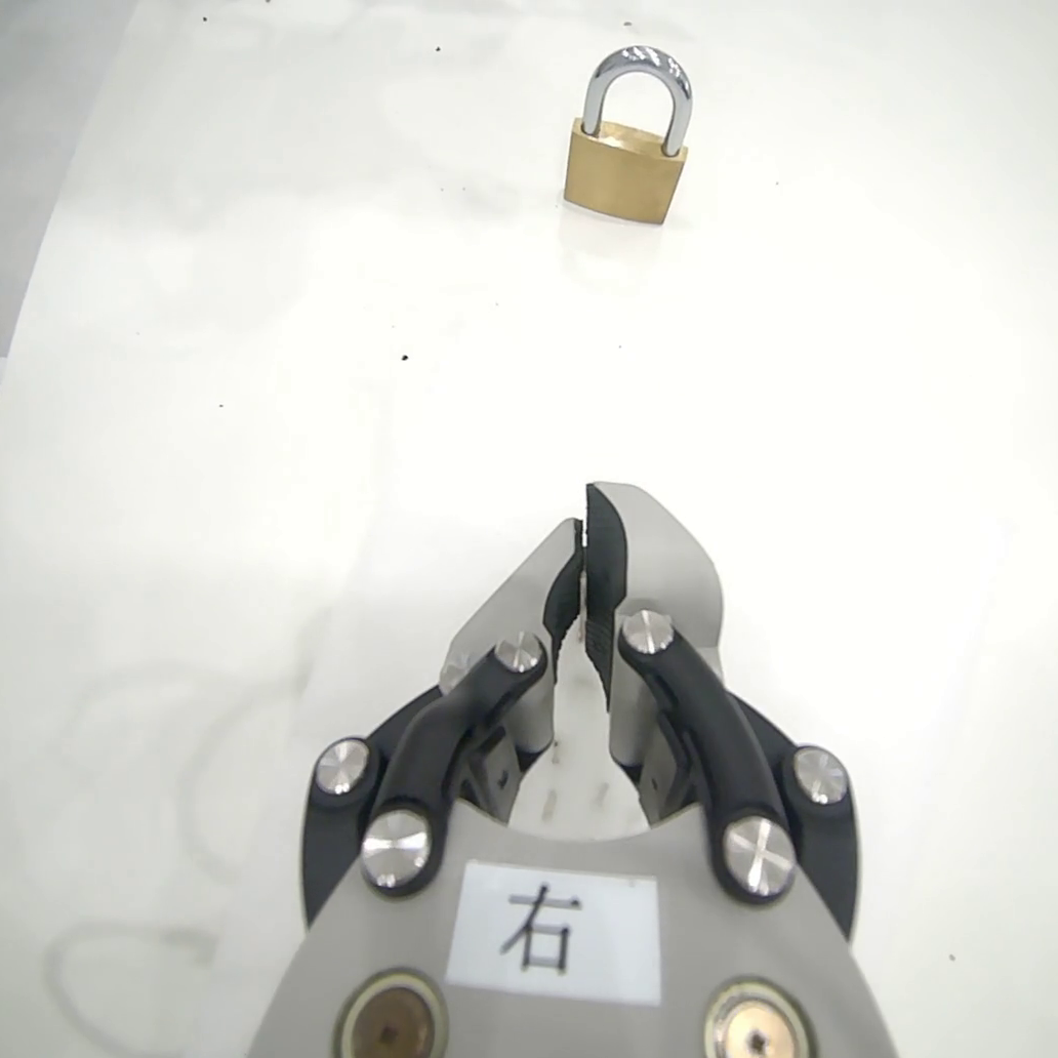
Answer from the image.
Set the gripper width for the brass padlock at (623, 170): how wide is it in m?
about 0.038 m
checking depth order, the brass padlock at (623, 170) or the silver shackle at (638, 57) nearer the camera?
the silver shackle
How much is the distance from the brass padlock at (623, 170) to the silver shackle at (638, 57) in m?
about 0.039 m
